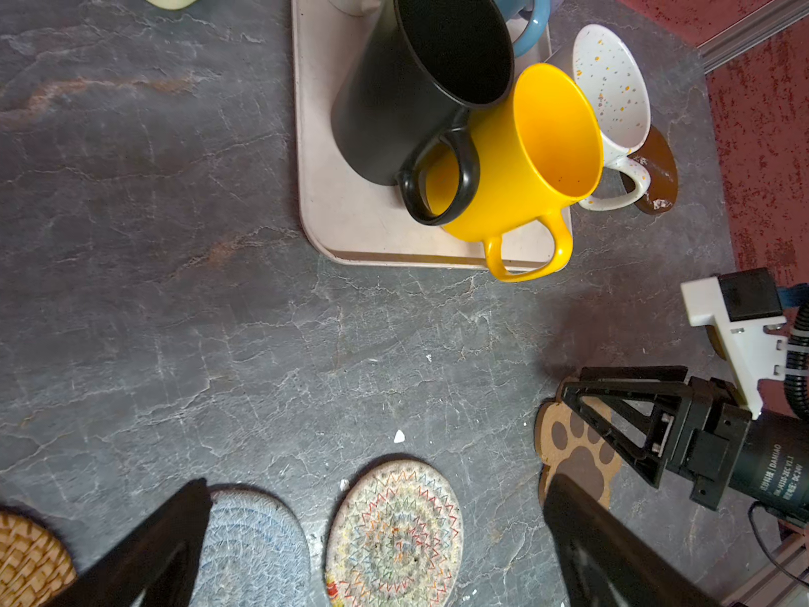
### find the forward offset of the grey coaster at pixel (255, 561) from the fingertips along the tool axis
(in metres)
0.051 m

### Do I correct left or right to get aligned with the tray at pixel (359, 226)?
left

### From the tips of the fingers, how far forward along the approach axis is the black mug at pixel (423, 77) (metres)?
0.136 m

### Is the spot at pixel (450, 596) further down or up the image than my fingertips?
down

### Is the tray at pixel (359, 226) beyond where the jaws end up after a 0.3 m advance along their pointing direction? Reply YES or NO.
NO

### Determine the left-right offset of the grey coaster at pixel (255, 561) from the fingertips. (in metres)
left: 0.069 m

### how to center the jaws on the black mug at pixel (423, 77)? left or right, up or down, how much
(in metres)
right: 0.025 m; up: 0.104 m

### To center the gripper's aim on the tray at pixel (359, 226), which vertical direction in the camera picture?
up

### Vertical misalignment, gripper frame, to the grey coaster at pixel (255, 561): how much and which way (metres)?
down: 0.124 m

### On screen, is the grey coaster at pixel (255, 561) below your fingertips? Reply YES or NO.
YES

